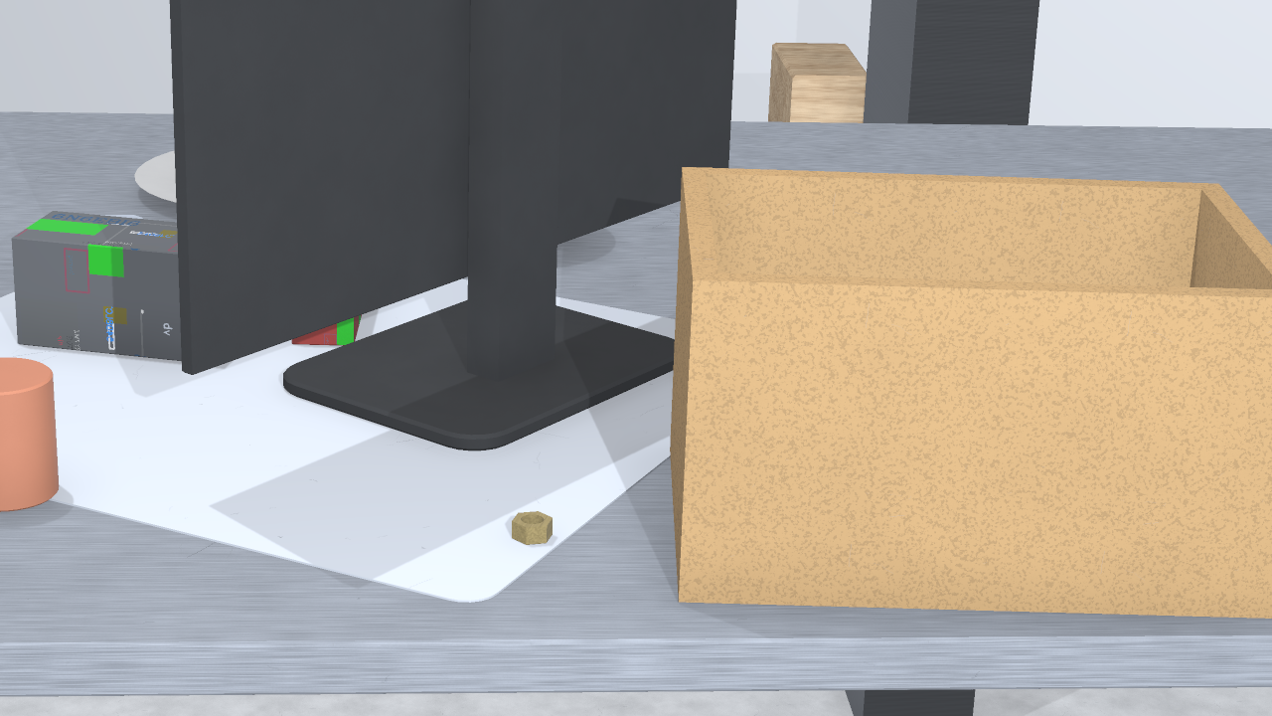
How much farther into the scene does the box at (98, 284) lie than the nut at (532, 527)?
1: 0.35 m
2: 0.23 m
2
Figure out the depth difference between point (454, 293) and the closer monitor at (433, 190)
1: 0.50 m
2: 0.05 m
3: 0.23 m
4: 0.11 m
3
Tell me whether point (1138, 80) is closer to the camera than point (413, 208).
1: Yes
2: No
2
Point (520, 424) — depth?
1: 0.79 m
2: 1.39 m
3: 2.46 m
4: 4.37 m
2
In this picture, how far from the camera is point (198, 343)?
1: 2.60 m
2: 1.27 m
2
